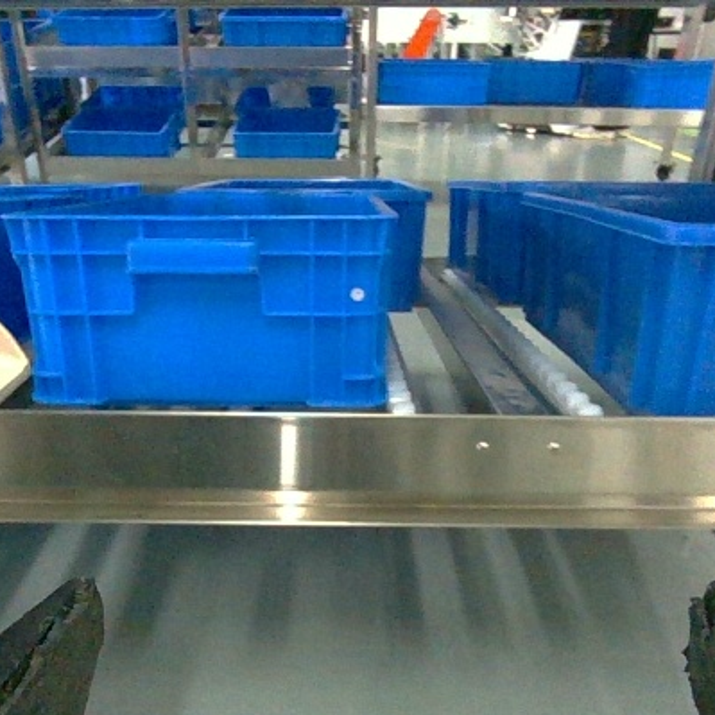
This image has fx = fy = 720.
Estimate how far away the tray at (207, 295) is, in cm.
57.0
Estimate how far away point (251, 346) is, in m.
0.582
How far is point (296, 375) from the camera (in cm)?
59.1
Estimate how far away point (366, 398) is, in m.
0.595
